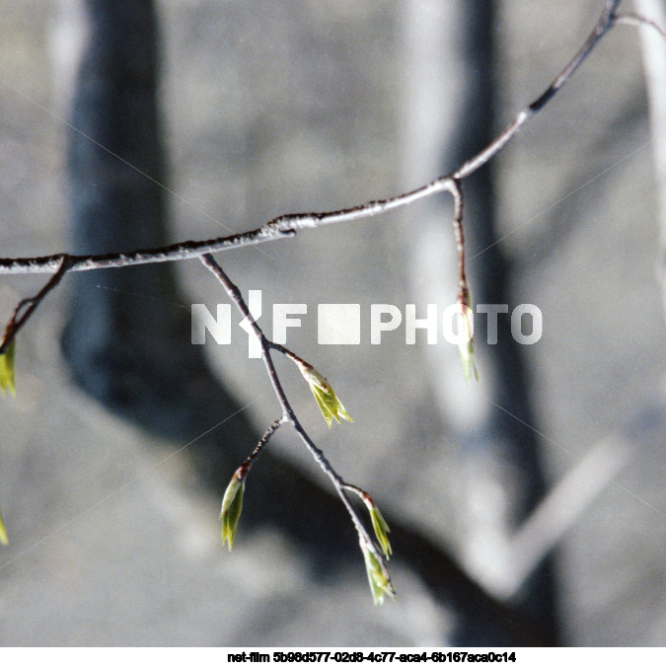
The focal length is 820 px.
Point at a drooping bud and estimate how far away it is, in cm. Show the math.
Pixel: (232, 506)
Endpoints: (228, 549), (240, 467)
Apparent span = √((240 - 228)² + (549 - 467)²) = 83 px
Real span ≈ 2.1 cm
Depth = focal length × real span / apparent span = 820 × 2.1 / 83 = 20.7 cm
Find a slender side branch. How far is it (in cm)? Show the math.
Pixel: (319, 456)
Endpoints: (209, 255), (390, 595)
Apparent span = √((390 - 209)² + (595 - 255)²) = 385 px
Real span ≈ 9.7 cm
Depth = focal length × real span / apparent span = 820 × 9.7 / 385 = 20.7 cm
